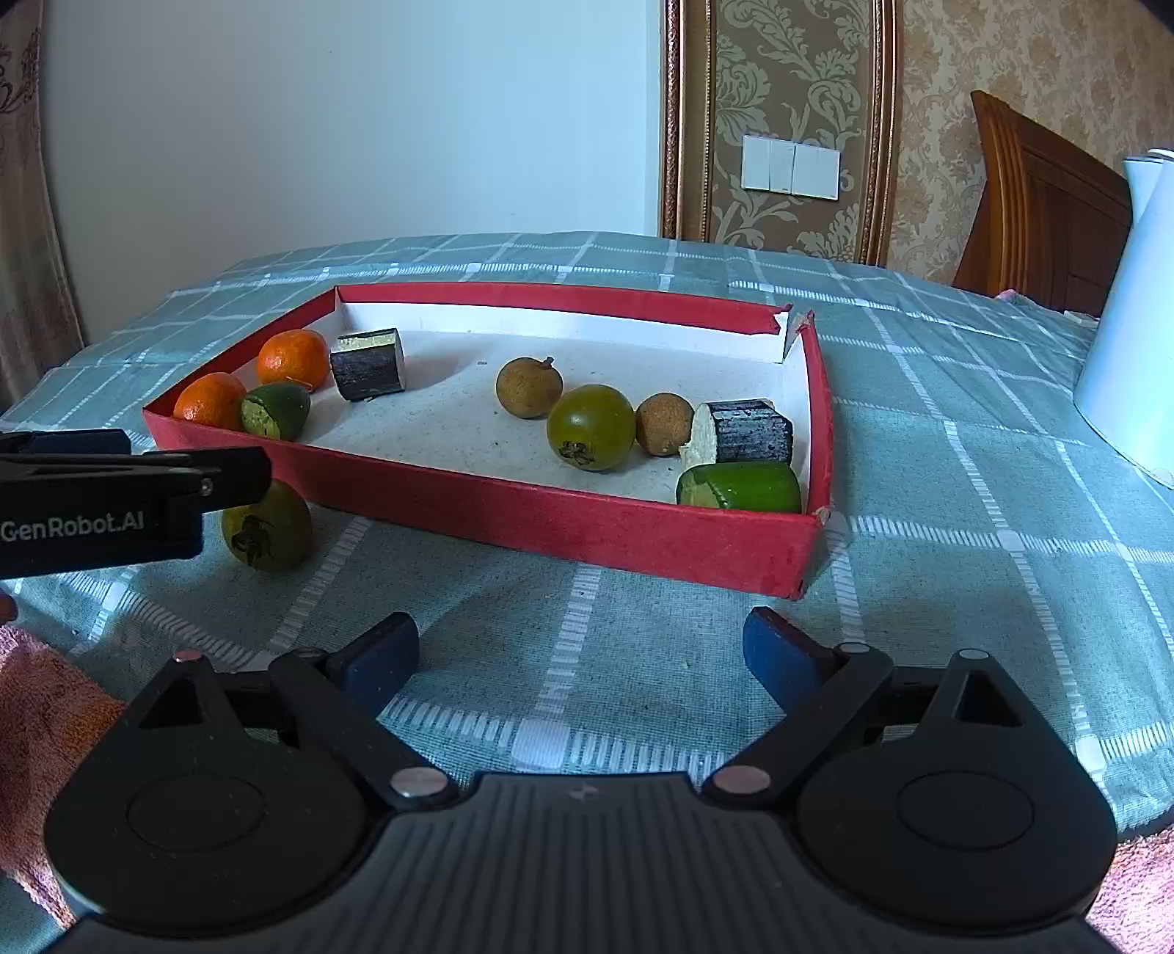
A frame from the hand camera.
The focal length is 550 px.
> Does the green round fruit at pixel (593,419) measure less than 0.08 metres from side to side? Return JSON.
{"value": true}
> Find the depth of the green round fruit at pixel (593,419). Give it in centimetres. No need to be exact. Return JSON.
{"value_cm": 20}
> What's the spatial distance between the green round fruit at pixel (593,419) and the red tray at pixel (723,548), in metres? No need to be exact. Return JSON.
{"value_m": 0.07}
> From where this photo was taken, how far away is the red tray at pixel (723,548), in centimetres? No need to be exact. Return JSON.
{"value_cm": 16}
